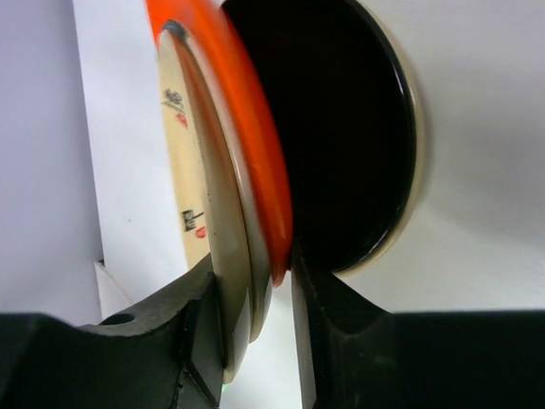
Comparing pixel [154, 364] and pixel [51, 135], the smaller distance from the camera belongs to pixel [154, 364].
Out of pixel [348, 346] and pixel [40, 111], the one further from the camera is pixel [40, 111].
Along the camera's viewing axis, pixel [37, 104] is 0.441 m out.
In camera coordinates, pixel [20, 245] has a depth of 0.497 m.
